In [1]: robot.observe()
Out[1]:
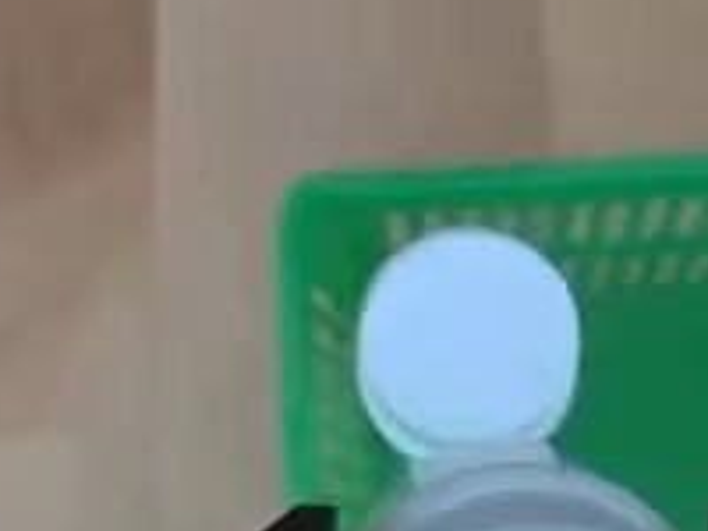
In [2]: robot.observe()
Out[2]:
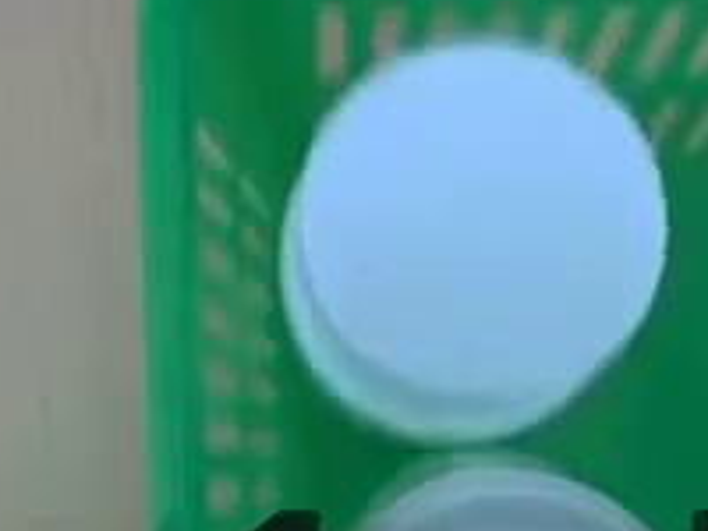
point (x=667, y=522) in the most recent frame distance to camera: 17.1 centimeters
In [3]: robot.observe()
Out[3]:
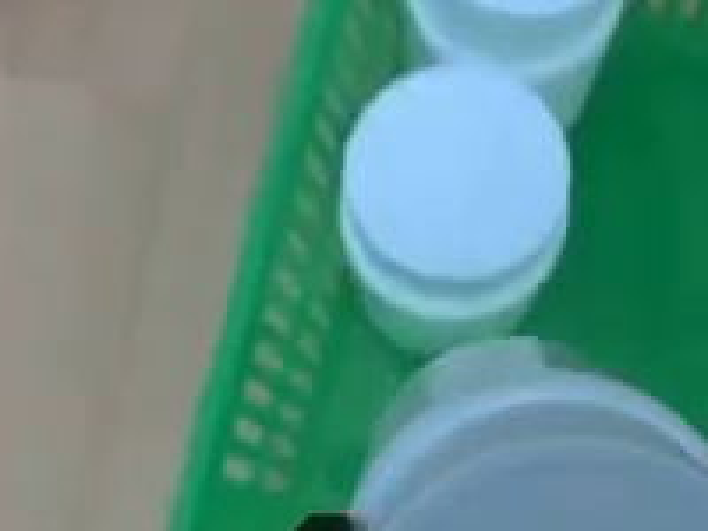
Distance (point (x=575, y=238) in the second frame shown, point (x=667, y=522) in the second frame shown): 8.4 centimeters
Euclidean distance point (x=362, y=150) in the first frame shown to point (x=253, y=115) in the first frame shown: 2.8 centimeters
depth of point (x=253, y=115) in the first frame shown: 27.6 centimeters
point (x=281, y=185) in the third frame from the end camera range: 27.1 centimeters
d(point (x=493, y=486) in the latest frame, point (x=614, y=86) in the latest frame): 18.6 centimeters
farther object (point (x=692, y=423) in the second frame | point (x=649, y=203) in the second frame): point (x=692, y=423) in the second frame
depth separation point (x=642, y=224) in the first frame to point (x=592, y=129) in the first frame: 5.1 centimeters
